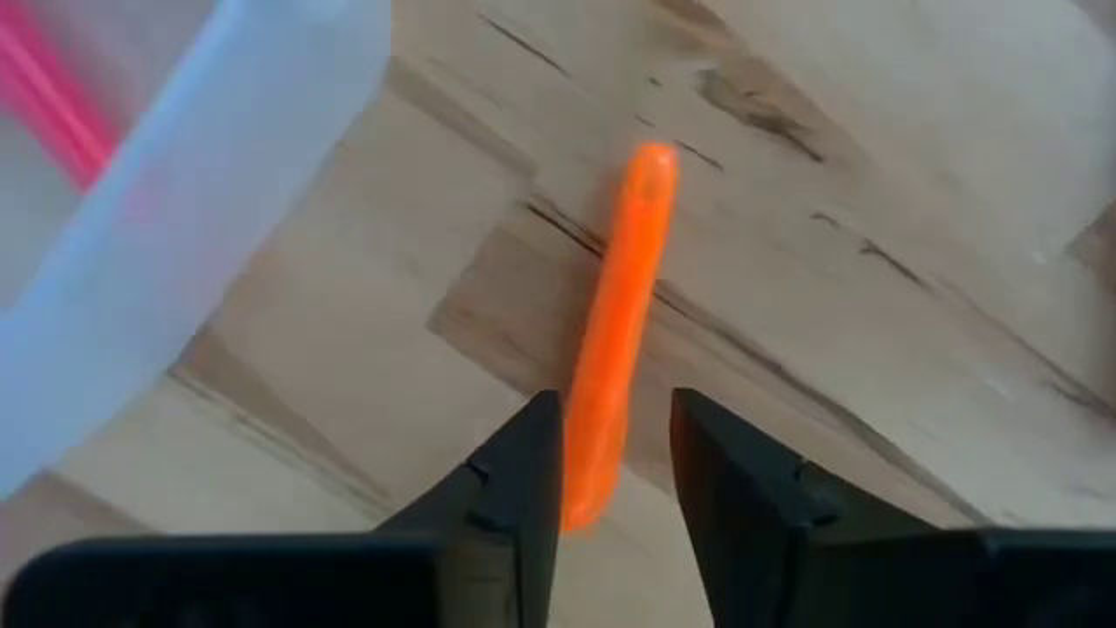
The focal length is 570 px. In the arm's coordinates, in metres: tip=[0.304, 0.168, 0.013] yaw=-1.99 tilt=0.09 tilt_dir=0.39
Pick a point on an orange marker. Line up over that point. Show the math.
Orange marker: at (614, 341)
Where the gripper would land: (619, 384)
Offset right in the picture ~ -0.001 m
Offset up in the picture ~ 0.010 m
Picture right, in the arm's axes = (cos(yaw), sin(yaw)) = (cos(-1.99), sin(-1.99)) = (-0.407, -0.913)
Picture up, in the arm's axes = (-sin(yaw), cos(yaw)) = (0.913, -0.407)
Move = offset right * picture right + offset up * picture up = -0.001 * (-0.407, -0.913) + 0.010 * (0.913, -0.407) = (0.010, -0.003) m
New position = tip + move = (0.304, 0.168) + (0.010, -0.003) = (0.314, 0.165) m
Distance to move = sqrt(0.010**2 + (-0.003)**2) = 0.010 m
Lined up before the move (within 0.02 m)? 0.010 < 0.02, so yes
